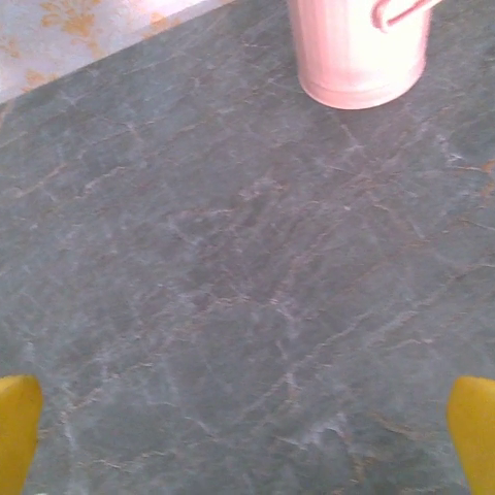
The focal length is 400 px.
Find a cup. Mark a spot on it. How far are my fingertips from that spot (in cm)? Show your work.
Where the fingertips would meet: at (246, 395), depth ≈ 9.3 cm
Cup: at (359, 53), depth ≈ 24.9 cm
Forward = object depth - fingertip depth = 24.9 - 9.3 = 15.6 cm
Right of the fingertips ≈ 7.1 cm
Down from the fingertips ≈ -15.4 cm
Total distance = √(forward² + right² + down²) = √(15.6² + 7.1² + (-15.4)²) = 23.0 cm
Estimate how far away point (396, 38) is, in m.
0.24
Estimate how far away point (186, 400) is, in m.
0.23
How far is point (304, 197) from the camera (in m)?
0.27
